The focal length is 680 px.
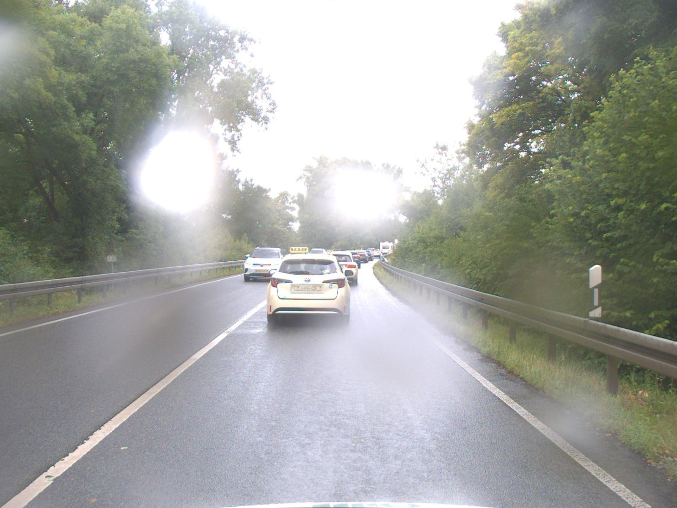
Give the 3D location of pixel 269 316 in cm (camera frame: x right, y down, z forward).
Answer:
(-137, 118, 1354)

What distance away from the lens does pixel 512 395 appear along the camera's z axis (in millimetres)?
7476

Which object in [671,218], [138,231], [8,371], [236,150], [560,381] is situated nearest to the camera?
[560,381]

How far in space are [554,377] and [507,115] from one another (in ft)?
37.3

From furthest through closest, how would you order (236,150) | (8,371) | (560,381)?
(236,150)
(8,371)
(560,381)

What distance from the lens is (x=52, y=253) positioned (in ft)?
79.7

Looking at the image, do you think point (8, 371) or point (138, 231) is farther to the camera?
point (138, 231)

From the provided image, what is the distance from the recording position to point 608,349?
24.1 feet

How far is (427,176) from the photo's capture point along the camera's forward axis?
57.8 meters

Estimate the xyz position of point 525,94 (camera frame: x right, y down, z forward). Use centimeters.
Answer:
(504, -411, 1849)

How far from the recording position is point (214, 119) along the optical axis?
62.0 meters

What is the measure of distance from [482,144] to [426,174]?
38.6 meters

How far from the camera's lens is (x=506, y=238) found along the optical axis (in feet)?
58.8

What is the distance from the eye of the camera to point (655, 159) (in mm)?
8993

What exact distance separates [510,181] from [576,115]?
22.3ft

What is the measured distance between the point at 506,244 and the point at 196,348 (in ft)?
27.7

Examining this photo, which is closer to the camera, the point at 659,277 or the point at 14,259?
the point at 659,277

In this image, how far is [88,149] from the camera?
2199cm

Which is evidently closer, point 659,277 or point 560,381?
point 560,381

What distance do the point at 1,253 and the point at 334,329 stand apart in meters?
9.75

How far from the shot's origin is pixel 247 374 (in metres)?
8.43

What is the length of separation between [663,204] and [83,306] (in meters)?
14.0

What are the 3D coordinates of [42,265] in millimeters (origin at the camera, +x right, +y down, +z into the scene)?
(-9478, 355, 21783)
